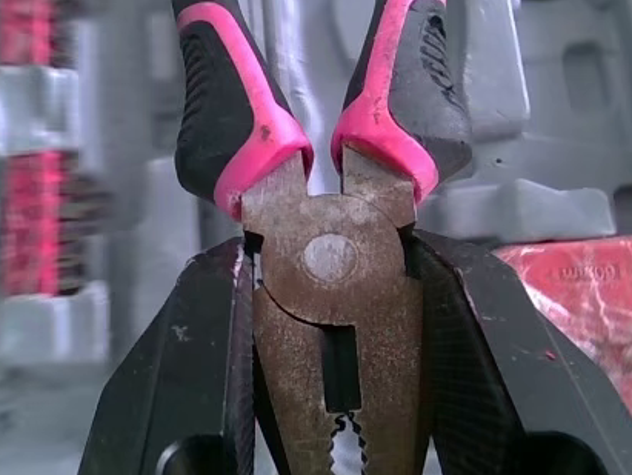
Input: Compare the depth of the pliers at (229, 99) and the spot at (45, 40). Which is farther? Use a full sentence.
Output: Of the pliers at (229, 99) and the spot at (45, 40), the more distant from the viewpoint is the spot at (45, 40).
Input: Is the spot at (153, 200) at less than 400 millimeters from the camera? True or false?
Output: True.
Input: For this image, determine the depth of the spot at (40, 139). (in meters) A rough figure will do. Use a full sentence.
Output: In camera coordinates, the spot at (40, 139) has a depth of 0.18 meters.
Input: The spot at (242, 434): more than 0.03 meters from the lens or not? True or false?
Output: True.
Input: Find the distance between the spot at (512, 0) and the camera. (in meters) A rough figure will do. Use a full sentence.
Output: Along the camera's viewing axis, the spot at (512, 0) is 0.19 meters out.
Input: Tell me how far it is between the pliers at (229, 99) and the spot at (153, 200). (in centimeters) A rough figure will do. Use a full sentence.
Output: Measured point to point, the pliers at (229, 99) and the spot at (153, 200) are 10 centimeters apart.
